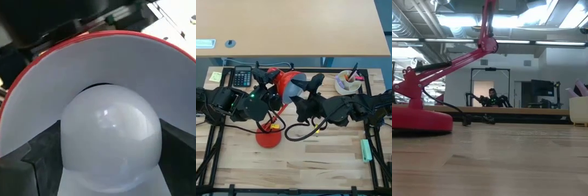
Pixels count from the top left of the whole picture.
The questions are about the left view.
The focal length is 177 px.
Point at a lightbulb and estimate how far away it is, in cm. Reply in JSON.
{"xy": [110, 135], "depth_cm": 7.6}
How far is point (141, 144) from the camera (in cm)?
7.8
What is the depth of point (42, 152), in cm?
6.5
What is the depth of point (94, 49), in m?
0.09
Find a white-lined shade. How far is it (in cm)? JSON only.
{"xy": [108, 70], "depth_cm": 9.8}
